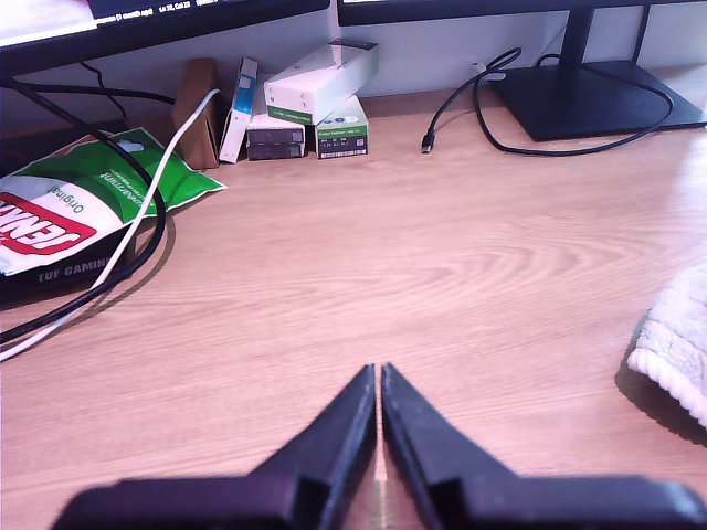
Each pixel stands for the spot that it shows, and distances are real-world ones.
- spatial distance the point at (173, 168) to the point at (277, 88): 0.113 m
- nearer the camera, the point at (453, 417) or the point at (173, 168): The point at (453, 417)
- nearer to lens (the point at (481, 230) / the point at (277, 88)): The point at (481, 230)
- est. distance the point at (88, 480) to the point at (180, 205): 0.221 m
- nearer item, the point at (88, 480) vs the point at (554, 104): The point at (88, 480)
